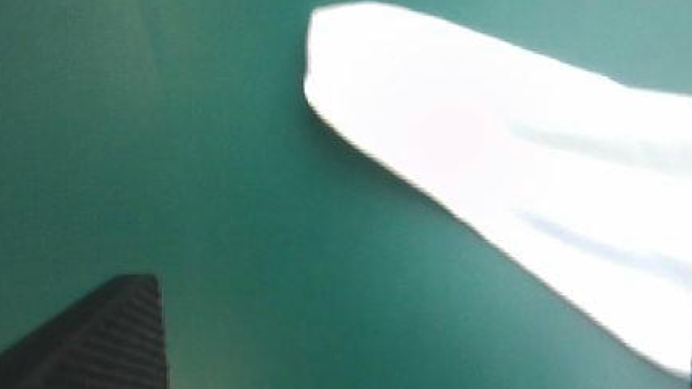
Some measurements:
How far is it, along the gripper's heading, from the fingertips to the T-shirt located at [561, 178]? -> Looks like 17.7 cm.
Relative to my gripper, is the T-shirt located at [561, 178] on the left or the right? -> Right.
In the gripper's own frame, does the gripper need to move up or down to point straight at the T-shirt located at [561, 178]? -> Move the gripper down.
